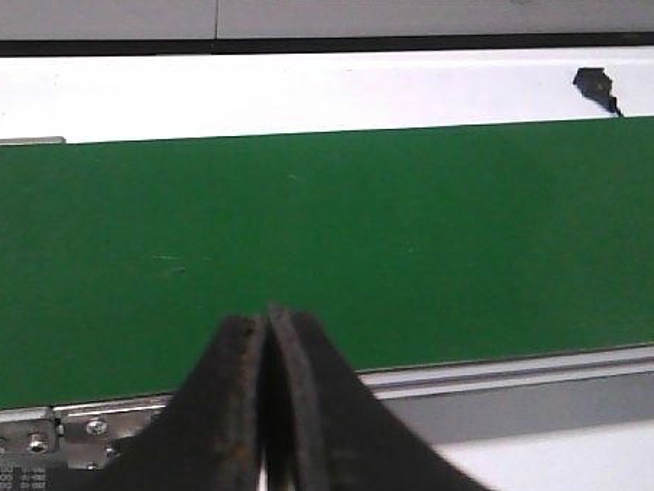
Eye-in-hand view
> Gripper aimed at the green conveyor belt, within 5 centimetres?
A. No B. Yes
A
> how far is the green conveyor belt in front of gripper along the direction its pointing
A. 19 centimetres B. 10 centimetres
A
